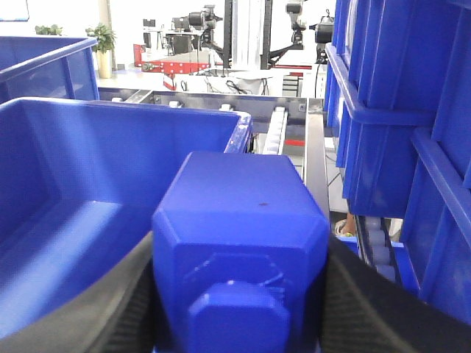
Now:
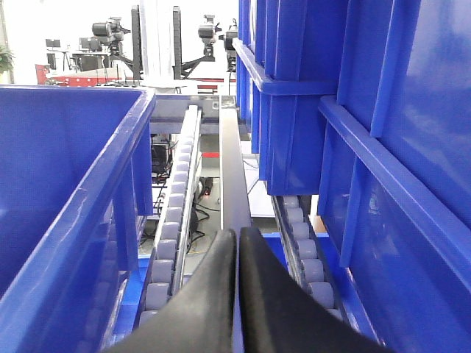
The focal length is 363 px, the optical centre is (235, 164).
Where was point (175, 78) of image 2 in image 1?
[262, 67]
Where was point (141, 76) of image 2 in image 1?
[230, 63]
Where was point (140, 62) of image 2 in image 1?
[229, 50]
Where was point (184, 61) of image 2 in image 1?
[272, 50]
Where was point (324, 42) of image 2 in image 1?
[424, 73]
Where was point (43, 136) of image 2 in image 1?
[156, 147]
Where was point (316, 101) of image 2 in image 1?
[409, 131]
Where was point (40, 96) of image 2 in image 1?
[153, 115]
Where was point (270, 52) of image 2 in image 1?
[365, 77]
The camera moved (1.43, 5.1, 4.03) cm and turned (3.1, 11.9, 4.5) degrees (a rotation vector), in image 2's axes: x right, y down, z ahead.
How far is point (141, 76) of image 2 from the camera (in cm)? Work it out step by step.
Match in image 1: (230, 63)
Lens distortion: small
With the camera's turn undone = (230, 63) rotated by (-3.1, -11.9, -4.5) degrees = (147, 85)
Parallax in y = 85 - 76 = 9 px, too small to triangulate
Depth by eye ≈ 221.1 cm
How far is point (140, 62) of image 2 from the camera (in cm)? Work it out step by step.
Match in image 1: (229, 50)
Lens distortion: small
With the camera's turn undone = (229, 50) rotated by (-3.1, -11.9, -4.5) degrees = (145, 72)
Parallax in y = 72 - 62 = 10 px
Pixels from centre = 72 - 164 = -92 px
Depth = (focal length * move down - pixels from centre * move ahead) / parallax = (363 * 5.1 - (-92) * 4.03) / 10 = (1851.3 - (-370.76)) / 10 = 2222.06 / 10 = 222.2 cm
